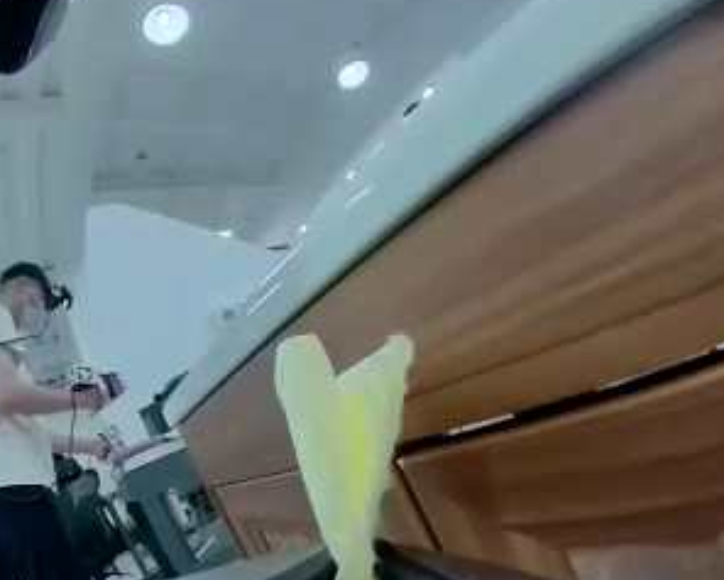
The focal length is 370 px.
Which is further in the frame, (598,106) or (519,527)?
(519,527)

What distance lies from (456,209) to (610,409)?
74mm

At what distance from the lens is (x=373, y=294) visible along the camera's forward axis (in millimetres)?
140

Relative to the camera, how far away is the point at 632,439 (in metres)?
0.083

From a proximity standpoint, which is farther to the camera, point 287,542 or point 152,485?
point 152,485

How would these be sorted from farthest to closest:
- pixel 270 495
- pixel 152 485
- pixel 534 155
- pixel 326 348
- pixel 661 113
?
pixel 152 485 > pixel 270 495 > pixel 326 348 > pixel 534 155 > pixel 661 113

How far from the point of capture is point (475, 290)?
0.112 meters

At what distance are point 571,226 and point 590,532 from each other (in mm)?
96

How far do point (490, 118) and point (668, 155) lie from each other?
0.046m

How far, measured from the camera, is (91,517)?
84.23 inches

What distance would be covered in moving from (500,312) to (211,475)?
1.089 feet

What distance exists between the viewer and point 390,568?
0.255 ft

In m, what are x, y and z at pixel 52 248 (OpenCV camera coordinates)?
(-2.662, -0.465, 2.697)

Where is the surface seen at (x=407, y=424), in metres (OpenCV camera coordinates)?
(0.018, 0.053, 0.138)

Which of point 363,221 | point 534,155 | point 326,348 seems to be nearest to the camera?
point 534,155

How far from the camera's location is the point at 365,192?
0.426ft

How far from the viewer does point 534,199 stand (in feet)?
0.315

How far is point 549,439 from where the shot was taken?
10.0 cm

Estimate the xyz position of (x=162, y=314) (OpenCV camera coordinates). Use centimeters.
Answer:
(-205.5, 20.0, 355.1)

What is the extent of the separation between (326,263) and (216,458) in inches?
9.55

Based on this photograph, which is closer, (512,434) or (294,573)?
(294,573)

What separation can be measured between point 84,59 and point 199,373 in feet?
8.492

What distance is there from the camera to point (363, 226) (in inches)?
5.25
